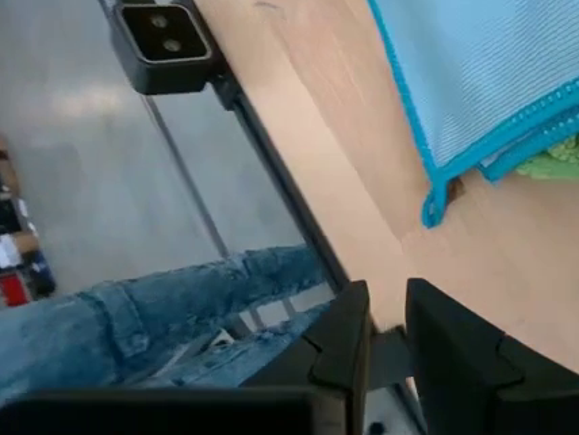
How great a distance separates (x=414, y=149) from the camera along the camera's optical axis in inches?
7.35

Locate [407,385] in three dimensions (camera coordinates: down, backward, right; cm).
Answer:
(8.7, -22.0, 6.1)

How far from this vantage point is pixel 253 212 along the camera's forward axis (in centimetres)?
189.3

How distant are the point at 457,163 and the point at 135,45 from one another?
19.4cm

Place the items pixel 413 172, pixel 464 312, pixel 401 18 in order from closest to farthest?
pixel 464 312 < pixel 401 18 < pixel 413 172

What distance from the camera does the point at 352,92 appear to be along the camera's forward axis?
0.207 meters

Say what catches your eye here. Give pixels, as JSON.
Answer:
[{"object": "blue hem", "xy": [440, 179]}]

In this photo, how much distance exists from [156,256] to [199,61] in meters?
2.760

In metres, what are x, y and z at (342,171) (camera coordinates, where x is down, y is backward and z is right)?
(-0.024, -0.225, 0.028)

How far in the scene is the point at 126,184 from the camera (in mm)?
2946

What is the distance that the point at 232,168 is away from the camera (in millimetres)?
1937

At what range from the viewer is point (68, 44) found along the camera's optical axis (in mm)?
3096

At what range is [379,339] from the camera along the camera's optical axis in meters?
0.226

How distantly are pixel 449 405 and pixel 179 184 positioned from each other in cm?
238.7

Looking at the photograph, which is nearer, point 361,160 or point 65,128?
point 361,160

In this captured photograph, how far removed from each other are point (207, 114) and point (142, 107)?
677 mm

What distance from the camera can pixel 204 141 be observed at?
2.054 meters

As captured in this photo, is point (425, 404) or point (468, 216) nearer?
point (425, 404)
